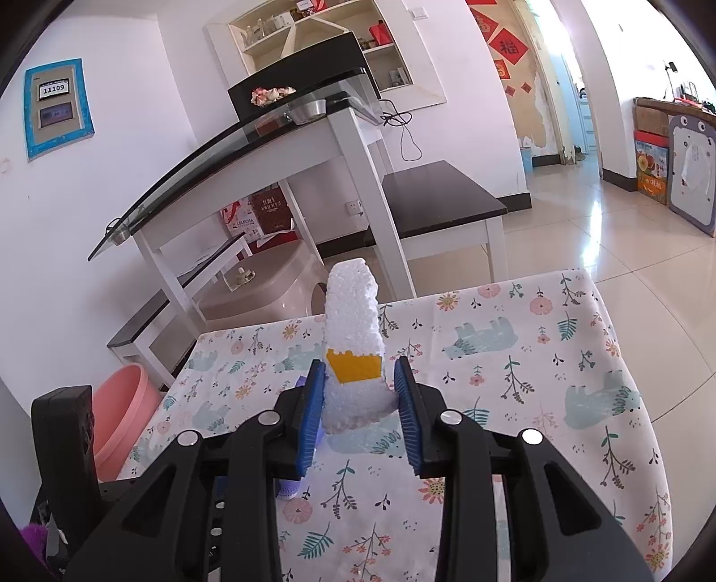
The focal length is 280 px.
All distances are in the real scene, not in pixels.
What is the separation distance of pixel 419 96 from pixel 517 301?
1507 millimetres

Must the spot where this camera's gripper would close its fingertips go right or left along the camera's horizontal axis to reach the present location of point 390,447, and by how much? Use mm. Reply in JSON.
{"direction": "right", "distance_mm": 21}

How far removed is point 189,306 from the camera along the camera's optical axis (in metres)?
0.685

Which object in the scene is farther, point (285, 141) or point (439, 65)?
point (439, 65)

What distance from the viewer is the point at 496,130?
125.7cm

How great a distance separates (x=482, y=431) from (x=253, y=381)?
262 millimetres

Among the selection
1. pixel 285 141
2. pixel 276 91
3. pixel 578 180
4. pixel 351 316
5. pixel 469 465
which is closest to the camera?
pixel 469 465

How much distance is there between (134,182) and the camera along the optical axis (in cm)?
99.8

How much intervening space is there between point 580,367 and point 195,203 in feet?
2.201

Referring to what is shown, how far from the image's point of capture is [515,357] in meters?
0.189

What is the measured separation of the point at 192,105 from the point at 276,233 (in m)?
1.189

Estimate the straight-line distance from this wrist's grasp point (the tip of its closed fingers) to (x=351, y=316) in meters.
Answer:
0.027

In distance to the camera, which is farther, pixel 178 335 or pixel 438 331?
pixel 178 335

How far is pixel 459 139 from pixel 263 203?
1231 millimetres

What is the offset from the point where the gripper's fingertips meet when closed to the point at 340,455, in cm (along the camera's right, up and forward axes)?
(-1.4, -8.0, 4.7)

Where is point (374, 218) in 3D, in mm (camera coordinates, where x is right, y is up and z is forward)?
(28, 137, 481)

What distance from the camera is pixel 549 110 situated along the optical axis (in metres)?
1.863

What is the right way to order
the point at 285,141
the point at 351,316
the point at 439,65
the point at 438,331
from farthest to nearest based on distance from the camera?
the point at 439,65
the point at 285,141
the point at 438,331
the point at 351,316

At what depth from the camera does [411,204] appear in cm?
70.4

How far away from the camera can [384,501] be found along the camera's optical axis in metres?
0.138

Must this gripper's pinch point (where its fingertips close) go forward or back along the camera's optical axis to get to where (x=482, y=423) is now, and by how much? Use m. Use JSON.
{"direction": "forward", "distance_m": 0.030}

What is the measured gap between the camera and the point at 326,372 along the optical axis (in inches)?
4.61

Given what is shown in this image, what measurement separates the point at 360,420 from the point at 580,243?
1496mm

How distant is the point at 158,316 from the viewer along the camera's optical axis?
82.1 cm

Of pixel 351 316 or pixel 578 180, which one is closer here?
pixel 351 316

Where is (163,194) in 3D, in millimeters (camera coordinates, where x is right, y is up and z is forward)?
(-388, 199, 418)

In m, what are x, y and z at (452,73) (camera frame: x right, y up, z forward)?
(0.525, 1.253, 1.112)
